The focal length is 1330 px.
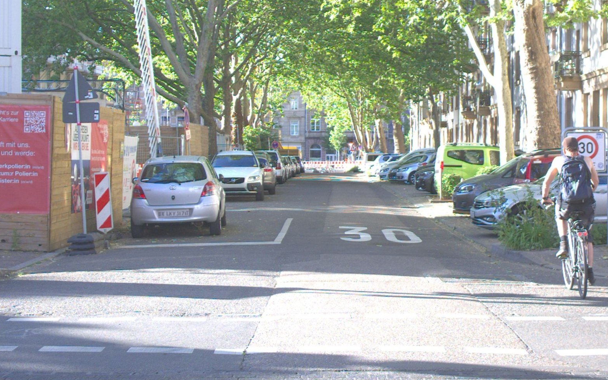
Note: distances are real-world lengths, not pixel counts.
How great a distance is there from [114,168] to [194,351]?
51.5 feet

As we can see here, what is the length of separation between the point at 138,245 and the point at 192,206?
74.6 inches

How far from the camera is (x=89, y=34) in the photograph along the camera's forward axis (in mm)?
63713

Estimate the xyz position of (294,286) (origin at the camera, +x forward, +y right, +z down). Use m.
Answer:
(15.91, -0.11, 1.15)

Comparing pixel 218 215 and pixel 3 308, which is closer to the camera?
pixel 3 308

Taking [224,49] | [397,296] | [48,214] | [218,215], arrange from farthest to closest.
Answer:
[224,49]
[218,215]
[48,214]
[397,296]

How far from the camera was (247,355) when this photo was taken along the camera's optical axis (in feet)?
35.2

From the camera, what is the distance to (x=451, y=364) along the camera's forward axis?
33.5 feet

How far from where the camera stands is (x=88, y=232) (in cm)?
2399

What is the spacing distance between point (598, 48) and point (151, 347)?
43.4 meters

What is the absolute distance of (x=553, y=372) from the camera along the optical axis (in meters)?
9.95

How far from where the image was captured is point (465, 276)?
17243mm

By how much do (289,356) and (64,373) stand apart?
5.87ft

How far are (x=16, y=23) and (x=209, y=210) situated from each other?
4.83 m

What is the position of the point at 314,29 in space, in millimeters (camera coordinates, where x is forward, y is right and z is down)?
(72502, 593, -8712)

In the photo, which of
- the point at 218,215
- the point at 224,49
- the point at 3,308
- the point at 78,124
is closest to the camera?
the point at 3,308

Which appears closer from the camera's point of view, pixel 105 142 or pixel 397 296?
pixel 397 296

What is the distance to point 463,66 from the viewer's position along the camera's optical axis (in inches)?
2488

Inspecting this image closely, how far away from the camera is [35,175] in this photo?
21.3m

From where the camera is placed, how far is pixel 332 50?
76828 millimetres

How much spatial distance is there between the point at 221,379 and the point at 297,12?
59.8m

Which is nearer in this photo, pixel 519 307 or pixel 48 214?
pixel 519 307

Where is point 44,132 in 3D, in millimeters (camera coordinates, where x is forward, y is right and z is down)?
(21309, -4167, -921)
